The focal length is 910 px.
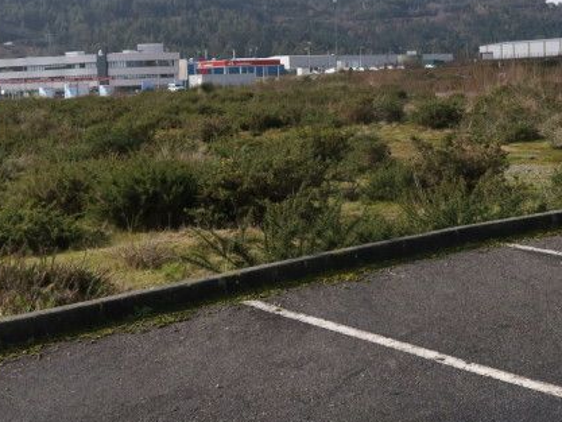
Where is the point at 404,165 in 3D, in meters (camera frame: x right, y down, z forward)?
(1.69, -0.62, 12.13)

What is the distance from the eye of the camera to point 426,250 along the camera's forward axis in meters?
7.94

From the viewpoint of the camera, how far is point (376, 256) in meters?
7.71

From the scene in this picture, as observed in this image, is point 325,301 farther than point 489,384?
Yes

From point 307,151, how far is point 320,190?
234 cm

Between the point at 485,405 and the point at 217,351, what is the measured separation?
5.89ft

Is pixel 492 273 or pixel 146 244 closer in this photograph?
pixel 492 273

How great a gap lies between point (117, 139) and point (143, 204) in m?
7.92

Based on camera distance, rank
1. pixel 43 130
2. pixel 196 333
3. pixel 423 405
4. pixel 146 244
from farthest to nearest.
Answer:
pixel 43 130 → pixel 146 244 → pixel 196 333 → pixel 423 405

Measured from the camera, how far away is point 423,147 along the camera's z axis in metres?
11.9

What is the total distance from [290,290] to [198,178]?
347cm

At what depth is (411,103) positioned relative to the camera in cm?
2778

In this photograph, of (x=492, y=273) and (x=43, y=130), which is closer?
(x=492, y=273)

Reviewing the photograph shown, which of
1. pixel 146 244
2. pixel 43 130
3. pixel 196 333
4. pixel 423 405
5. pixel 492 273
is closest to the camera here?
pixel 423 405

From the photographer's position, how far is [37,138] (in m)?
21.1

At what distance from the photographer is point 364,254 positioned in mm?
7639

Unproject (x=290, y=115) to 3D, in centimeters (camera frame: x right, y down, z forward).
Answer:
(30, -259, 2450)

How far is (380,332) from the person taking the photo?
227 inches

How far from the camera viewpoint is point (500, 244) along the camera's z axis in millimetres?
8174

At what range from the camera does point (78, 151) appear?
1654 cm

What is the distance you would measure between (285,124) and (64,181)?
516 inches

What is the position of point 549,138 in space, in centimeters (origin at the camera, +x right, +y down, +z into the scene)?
(559, -151, 1836)

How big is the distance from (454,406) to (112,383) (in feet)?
6.22
